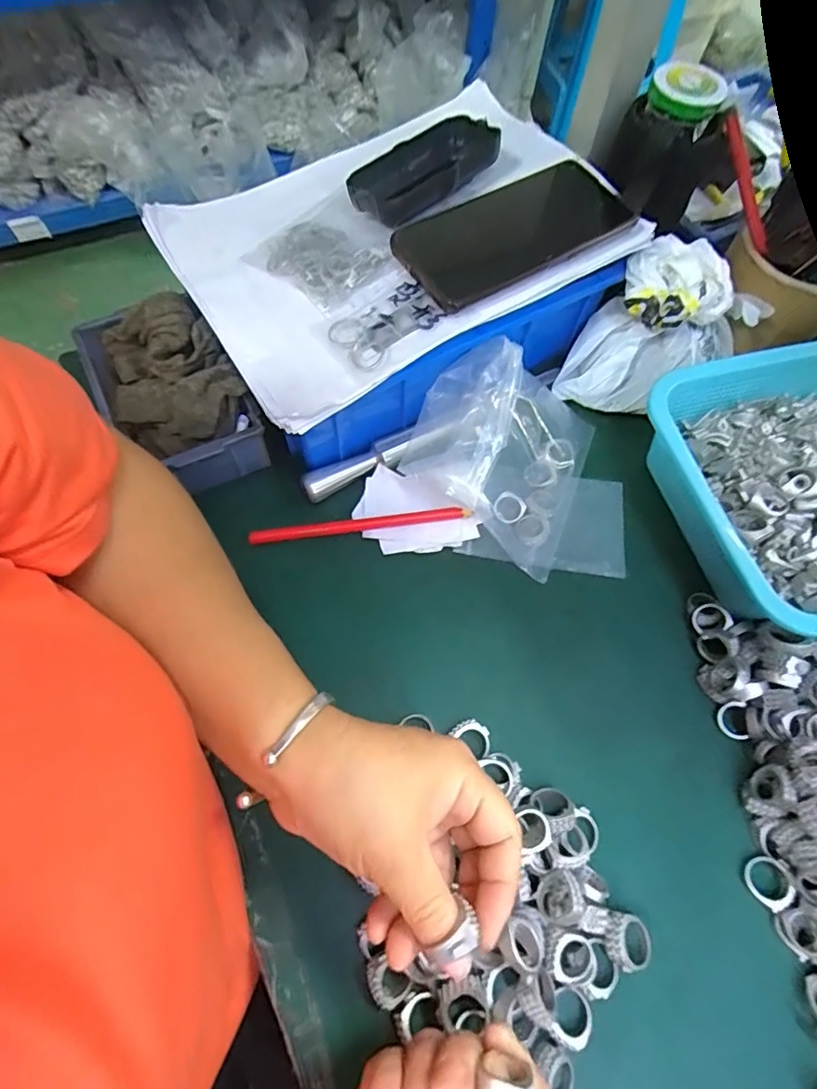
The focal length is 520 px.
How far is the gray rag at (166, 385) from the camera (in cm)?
37.2
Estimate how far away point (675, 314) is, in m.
0.367
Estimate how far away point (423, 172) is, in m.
0.356
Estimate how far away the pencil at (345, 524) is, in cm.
37.4
